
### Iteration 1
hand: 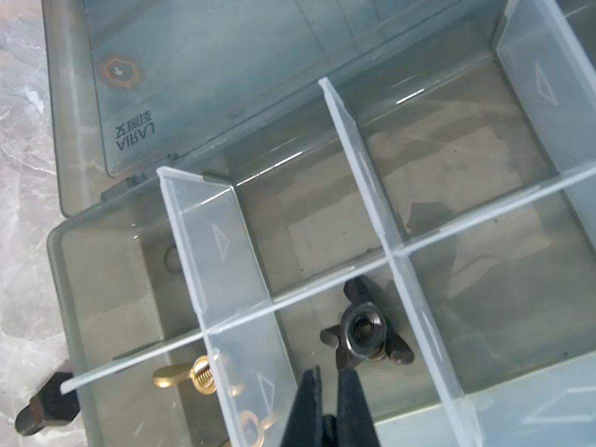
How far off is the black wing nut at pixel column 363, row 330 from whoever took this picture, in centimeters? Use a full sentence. Relative to the camera, the black wing nut at pixel column 363, row 330 sits at a depth of 15.5 cm.

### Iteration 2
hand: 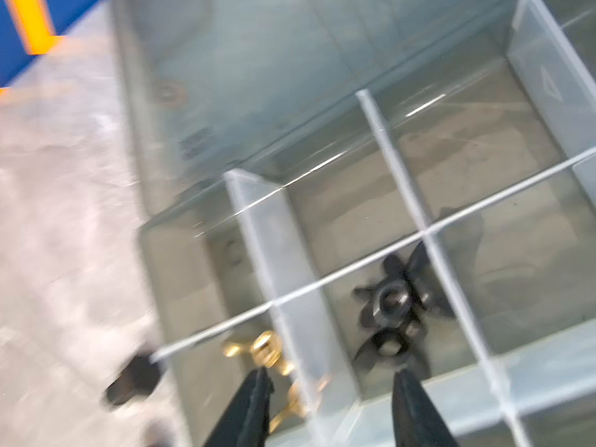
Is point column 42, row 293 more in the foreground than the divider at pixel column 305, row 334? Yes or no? no
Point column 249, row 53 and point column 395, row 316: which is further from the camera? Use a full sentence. Between point column 249, row 53 and point column 395, row 316, the more distant from the lens is point column 249, row 53.
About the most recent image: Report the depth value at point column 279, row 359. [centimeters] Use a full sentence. The camera is separated from point column 279, row 359 by 21.8 cm.

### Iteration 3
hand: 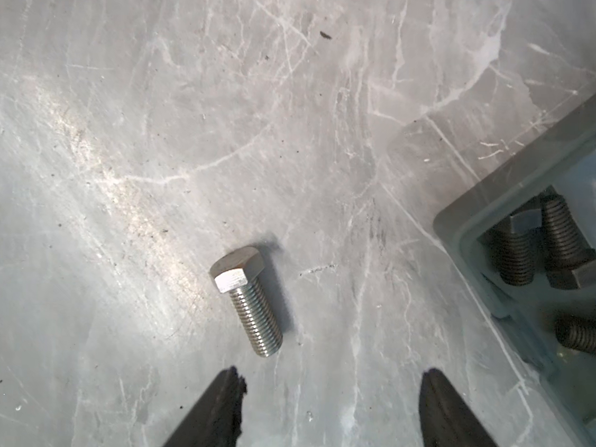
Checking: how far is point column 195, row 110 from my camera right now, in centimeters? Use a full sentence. In this image, the depth of point column 195, row 110 is roughly 17.9 cm.
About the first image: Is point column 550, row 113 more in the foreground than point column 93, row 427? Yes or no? yes
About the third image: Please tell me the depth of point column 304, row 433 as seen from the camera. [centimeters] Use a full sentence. The distance between the lens and point column 304, row 433 is 21.2 cm.
